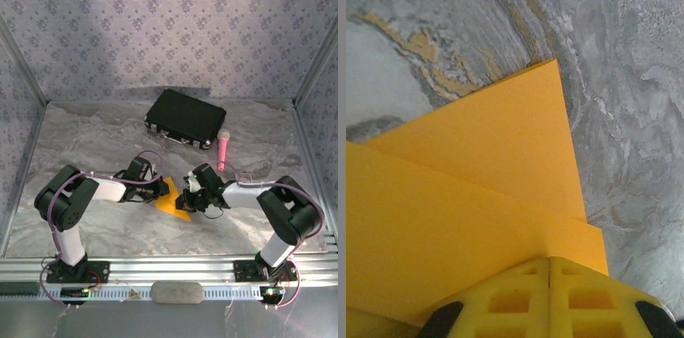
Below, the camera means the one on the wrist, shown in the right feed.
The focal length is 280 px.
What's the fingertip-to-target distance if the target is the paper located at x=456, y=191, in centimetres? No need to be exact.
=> 5 cm
